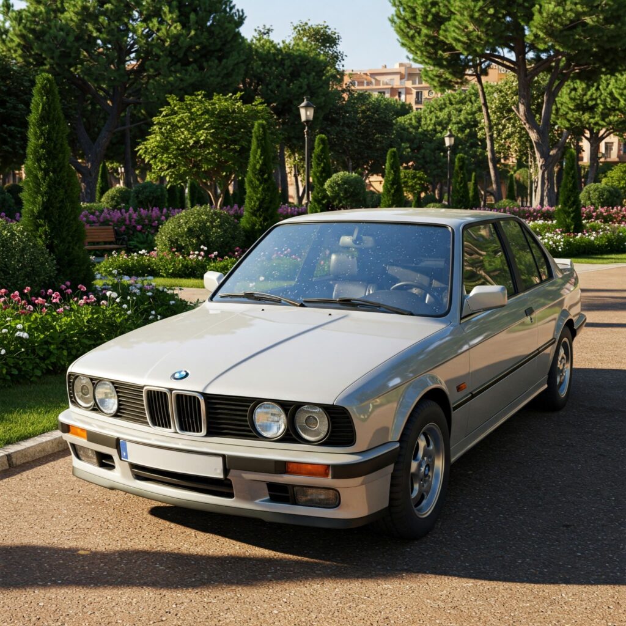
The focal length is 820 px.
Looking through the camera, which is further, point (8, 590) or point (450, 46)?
point (450, 46)

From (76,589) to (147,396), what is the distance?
906 millimetres

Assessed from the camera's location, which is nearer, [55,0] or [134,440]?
[134,440]

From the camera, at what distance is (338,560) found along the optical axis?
3883 mm

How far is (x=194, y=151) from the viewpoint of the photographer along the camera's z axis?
29.5 m

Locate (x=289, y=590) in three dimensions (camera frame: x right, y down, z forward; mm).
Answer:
(-103, 1210, 3561)

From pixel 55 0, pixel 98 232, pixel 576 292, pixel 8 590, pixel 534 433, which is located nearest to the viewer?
pixel 8 590

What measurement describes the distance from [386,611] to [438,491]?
3.21ft

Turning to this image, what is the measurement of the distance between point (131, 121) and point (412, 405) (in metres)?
53.4

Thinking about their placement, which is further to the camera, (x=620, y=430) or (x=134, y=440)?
(x=620, y=430)

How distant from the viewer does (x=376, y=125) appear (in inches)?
2635

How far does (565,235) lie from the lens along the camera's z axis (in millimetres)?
25891

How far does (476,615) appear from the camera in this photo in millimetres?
3342

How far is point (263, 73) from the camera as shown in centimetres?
5178

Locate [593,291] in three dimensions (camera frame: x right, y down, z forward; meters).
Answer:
(5.38, -0.42, 15.69)

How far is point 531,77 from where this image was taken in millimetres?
38969

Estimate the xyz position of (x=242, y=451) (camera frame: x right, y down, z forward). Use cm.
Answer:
(-32, 62, 365)

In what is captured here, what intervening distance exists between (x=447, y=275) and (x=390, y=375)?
1.21 meters

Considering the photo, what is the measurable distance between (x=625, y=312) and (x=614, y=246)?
1547 centimetres

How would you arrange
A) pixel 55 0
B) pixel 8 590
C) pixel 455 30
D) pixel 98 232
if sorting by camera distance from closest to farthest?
pixel 8 590 < pixel 98 232 < pixel 455 30 < pixel 55 0

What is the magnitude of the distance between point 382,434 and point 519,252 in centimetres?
284

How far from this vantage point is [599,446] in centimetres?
570

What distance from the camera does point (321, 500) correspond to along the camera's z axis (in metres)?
3.64
